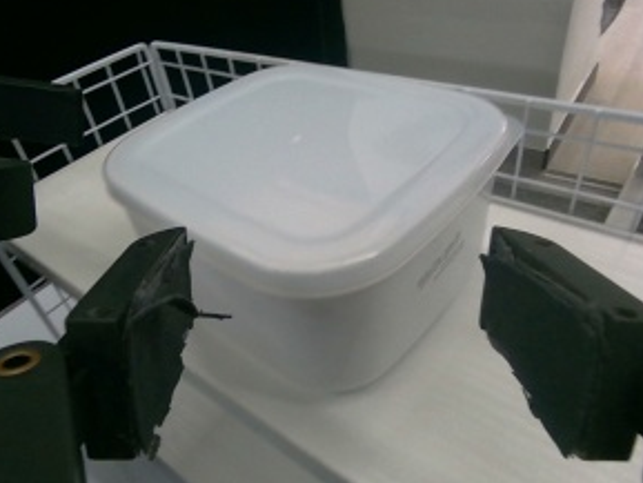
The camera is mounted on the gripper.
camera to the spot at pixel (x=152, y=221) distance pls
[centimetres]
15.1 cm.
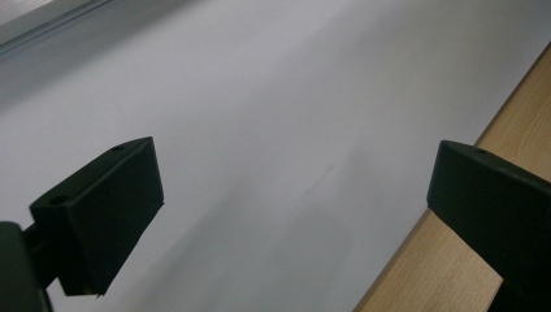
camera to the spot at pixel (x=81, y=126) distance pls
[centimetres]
14.8 cm.
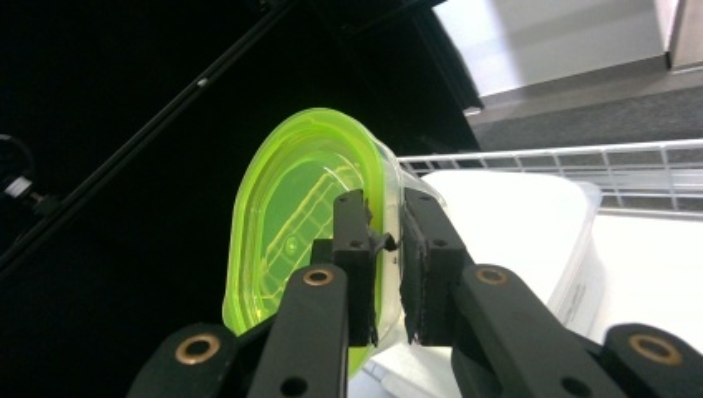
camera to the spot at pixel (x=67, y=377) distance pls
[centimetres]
96.1 cm.
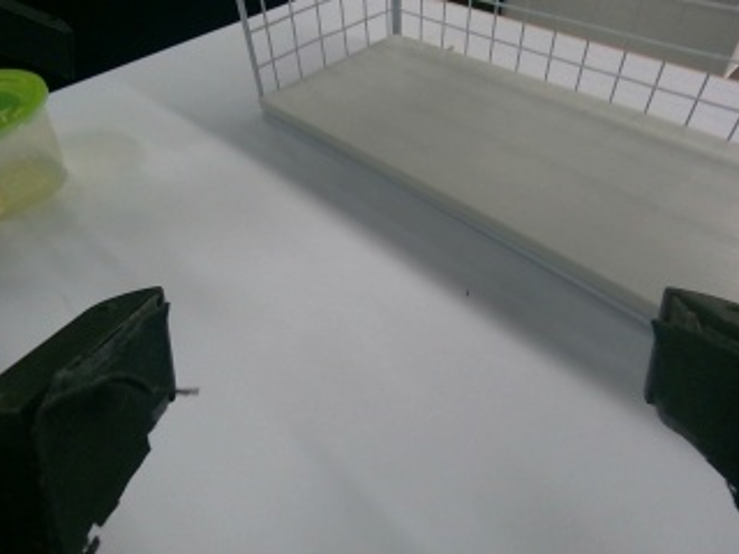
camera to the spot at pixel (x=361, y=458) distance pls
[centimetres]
20.8 cm.
